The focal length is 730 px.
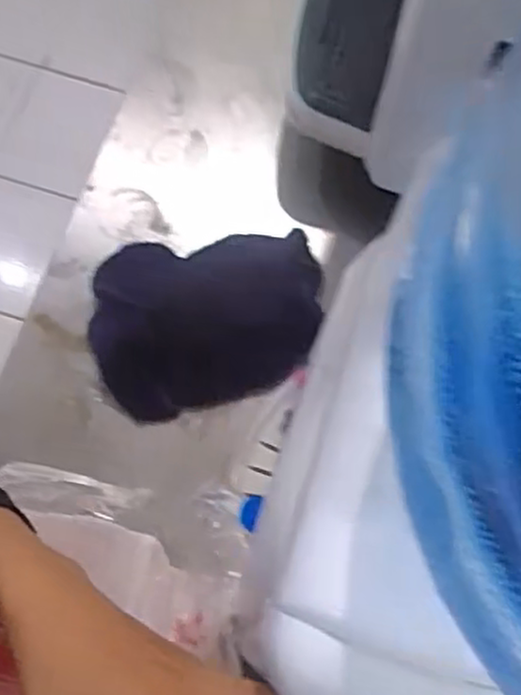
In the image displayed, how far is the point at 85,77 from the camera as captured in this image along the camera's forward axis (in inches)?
70.54

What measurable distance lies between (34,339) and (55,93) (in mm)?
1360

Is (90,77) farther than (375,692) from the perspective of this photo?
Yes

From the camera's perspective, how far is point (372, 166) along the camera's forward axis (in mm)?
676

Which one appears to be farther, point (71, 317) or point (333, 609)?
point (71, 317)

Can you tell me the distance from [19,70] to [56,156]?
0.717ft

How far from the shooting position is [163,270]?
0.653 m

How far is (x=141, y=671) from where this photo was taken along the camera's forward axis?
0.325m

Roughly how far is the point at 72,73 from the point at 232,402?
4.683ft

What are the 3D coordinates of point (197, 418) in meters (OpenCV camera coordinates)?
(-0.055, 0.062, 0.630)

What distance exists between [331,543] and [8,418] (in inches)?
16.79

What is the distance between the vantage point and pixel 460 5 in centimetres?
48.8

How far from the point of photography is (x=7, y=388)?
0.638 meters

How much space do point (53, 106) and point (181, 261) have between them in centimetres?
137.6

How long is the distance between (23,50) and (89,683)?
5.901 ft

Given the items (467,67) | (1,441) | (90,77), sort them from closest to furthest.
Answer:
(467,67) → (1,441) → (90,77)

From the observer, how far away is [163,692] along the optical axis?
1.040 feet

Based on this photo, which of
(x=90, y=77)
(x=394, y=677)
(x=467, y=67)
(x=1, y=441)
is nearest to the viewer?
(x=394, y=677)

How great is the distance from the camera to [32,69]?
181.1cm

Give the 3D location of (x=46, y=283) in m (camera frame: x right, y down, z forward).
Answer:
(-0.196, -0.058, 0.673)

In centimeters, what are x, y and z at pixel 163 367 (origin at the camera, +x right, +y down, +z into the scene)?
(-8.5, 1.8, 63.6)

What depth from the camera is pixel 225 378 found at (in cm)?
63.6

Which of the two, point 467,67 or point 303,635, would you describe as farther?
point 467,67
